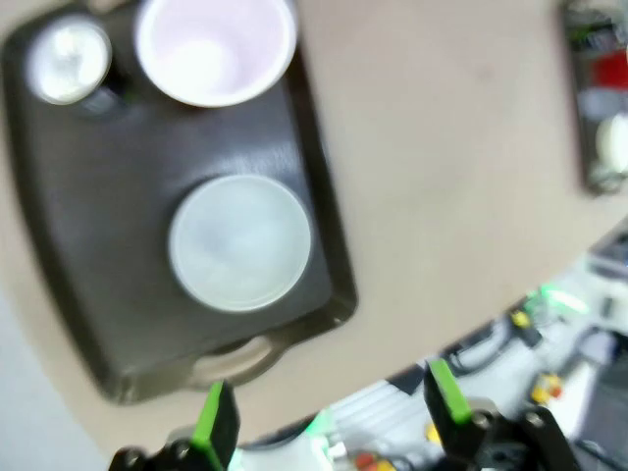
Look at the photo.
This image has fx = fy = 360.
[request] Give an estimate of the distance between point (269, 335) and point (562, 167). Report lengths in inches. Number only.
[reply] 24.8
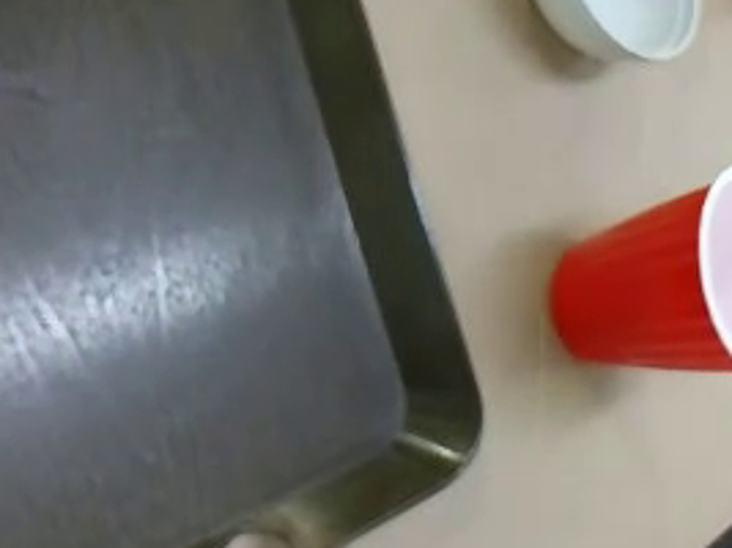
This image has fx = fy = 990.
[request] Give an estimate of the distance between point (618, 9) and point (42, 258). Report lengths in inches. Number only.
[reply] 14.0
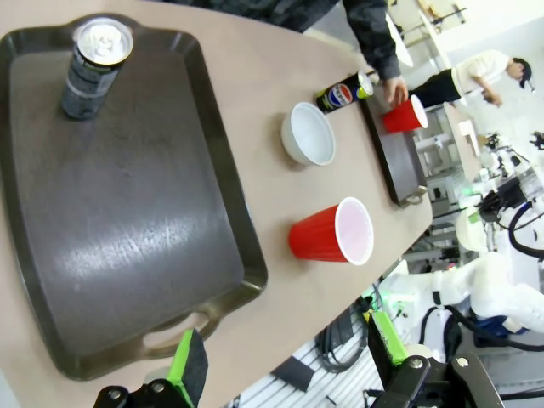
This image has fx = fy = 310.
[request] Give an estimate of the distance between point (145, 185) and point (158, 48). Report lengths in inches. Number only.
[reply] 8.1
